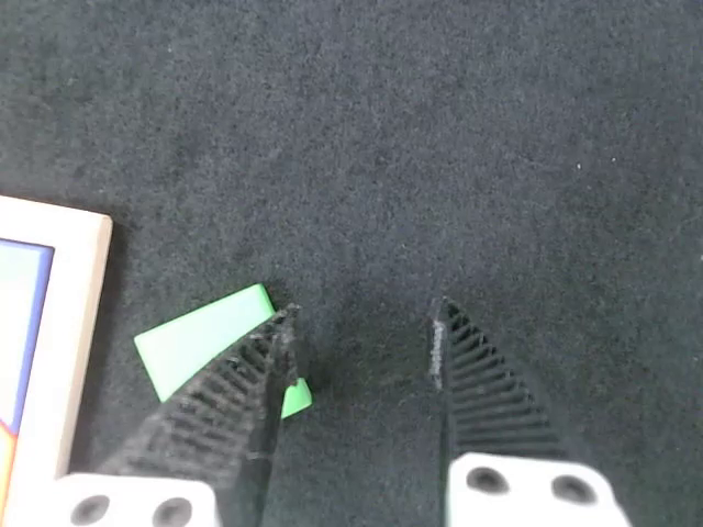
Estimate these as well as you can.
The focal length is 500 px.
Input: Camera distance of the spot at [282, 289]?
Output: It's roughly 14.1 centimeters from the lens.
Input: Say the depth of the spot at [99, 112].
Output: Depth: 13.6 centimeters.
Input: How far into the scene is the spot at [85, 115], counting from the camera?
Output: About 13.6 centimeters.
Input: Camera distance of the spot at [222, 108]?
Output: Estimated at 13.9 centimeters.
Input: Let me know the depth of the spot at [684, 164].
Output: Roughly 15.3 centimeters.
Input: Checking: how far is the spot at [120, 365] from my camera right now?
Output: 13.8 centimeters.
